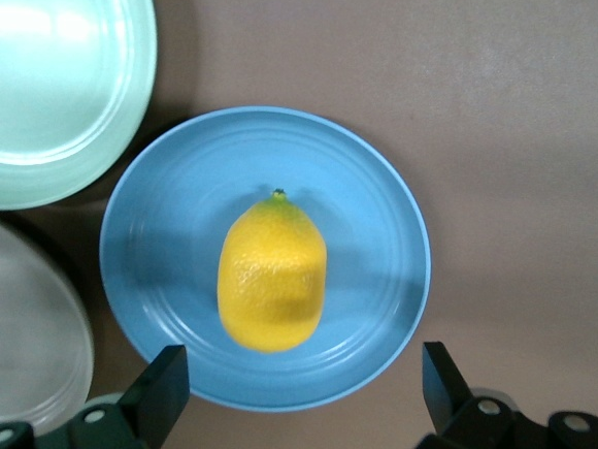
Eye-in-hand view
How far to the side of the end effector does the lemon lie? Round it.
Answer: Left by 2 centimetres.
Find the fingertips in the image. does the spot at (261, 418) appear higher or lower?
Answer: Lower.
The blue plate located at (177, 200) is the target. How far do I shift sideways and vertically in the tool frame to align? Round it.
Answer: Left by 8 centimetres, up by 5 centimetres.
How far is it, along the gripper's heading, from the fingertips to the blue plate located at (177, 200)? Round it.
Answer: Roughly 8 centimetres.
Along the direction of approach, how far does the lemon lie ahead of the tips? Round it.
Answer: Roughly 4 centimetres.
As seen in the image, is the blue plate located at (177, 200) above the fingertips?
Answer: Yes.
